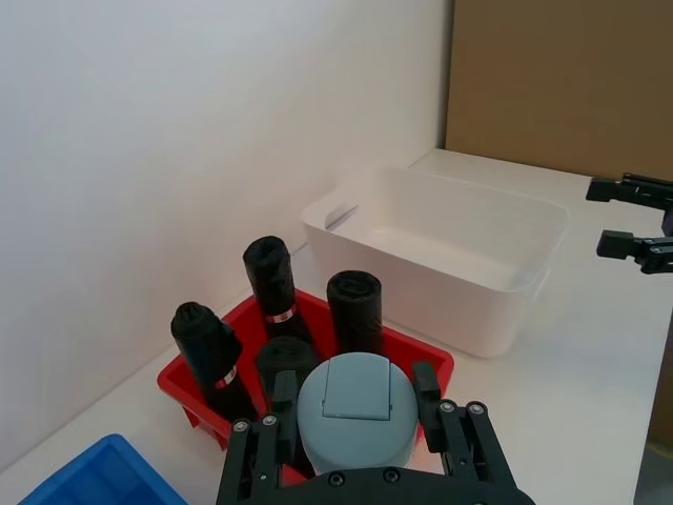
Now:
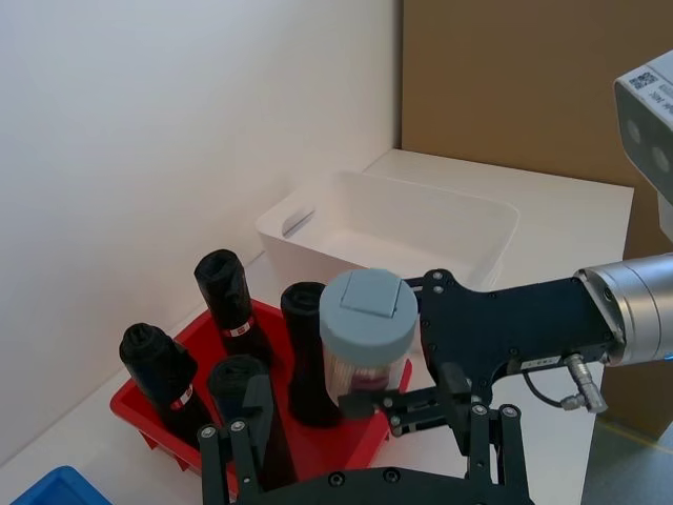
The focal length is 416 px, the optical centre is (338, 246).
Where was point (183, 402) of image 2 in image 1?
[227, 382]
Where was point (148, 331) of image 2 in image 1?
[199, 310]
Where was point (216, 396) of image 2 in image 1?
[263, 374]
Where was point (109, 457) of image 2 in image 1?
[153, 431]
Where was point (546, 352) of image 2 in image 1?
moved
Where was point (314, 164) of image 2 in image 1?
[358, 160]
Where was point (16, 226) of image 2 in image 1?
[80, 204]
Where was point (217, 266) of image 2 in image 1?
[264, 252]
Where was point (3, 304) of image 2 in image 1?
[65, 278]
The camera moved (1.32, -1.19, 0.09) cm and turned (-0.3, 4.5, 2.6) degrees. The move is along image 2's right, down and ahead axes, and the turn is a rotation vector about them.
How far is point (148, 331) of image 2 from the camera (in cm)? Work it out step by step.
In image 1: (199, 310)
Lens distortion: small
With the camera's turn undone = (199, 310) rotated by (0.3, -4.5, -2.6) degrees = (165, 317)
Shift in x = 165 − 148 = 17 px
Pixels from centre = 165 − 338 = -173 px
Depth = (focal length × move right − pixels from centre × move ahead) ÷ shift = (416 × 1.32 − (-173) × 0.09) ÷ 17 = (549.12 − (-15.57)) ÷ 17 = 564.69 ÷ 17 = 33.2 cm
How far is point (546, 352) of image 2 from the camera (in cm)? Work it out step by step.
In image 1: it moved, so can't triangulate
Depth ≈ 21.9 cm
